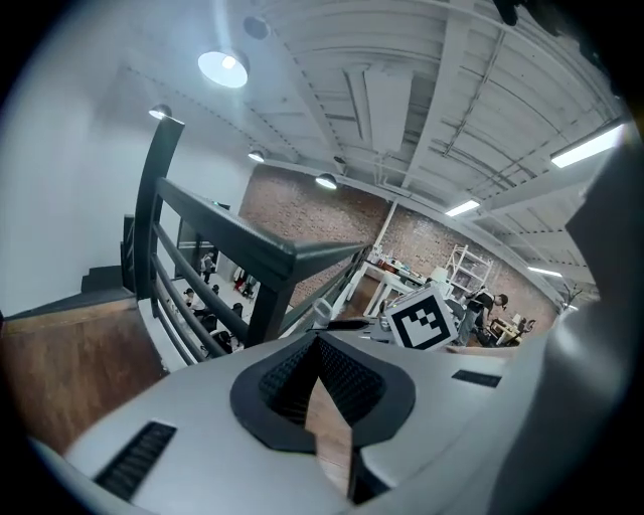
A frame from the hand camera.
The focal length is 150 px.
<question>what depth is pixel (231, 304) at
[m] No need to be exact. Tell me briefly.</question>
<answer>The range from the camera to pixel (231, 304) is 4.8 meters.</answer>
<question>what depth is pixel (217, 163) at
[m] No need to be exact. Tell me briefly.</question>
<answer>The range from the camera to pixel (217, 163) is 4.0 meters.</answer>
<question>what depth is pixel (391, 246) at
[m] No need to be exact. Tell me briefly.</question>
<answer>The range from the camera to pixel (391, 246) is 4.1 meters.</answer>
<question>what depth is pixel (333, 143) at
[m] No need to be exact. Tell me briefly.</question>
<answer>The range from the camera to pixel (333, 143) is 3.1 meters.</answer>
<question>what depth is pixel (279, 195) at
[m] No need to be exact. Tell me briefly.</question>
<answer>The range from the camera to pixel (279, 195) is 5.2 meters.</answer>
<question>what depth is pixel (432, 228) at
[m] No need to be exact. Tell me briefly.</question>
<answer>The range from the camera to pixel (432, 228) is 3.7 meters.</answer>
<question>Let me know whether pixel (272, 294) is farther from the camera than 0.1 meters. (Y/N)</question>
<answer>Y.</answer>
